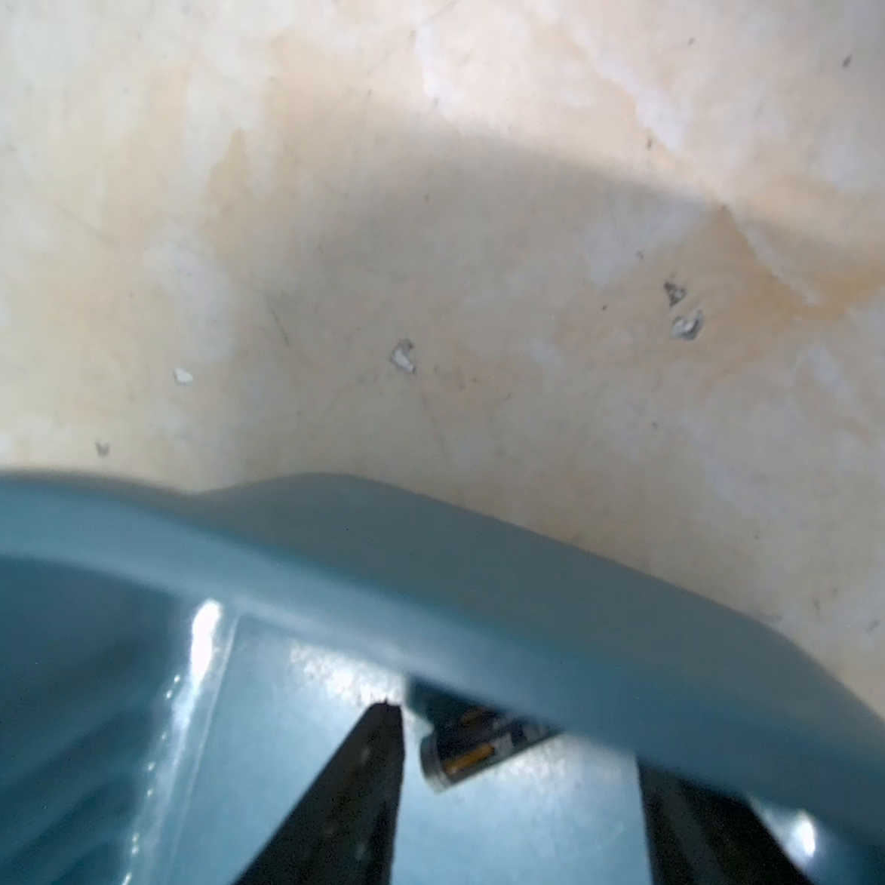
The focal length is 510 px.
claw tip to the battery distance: 1 cm.
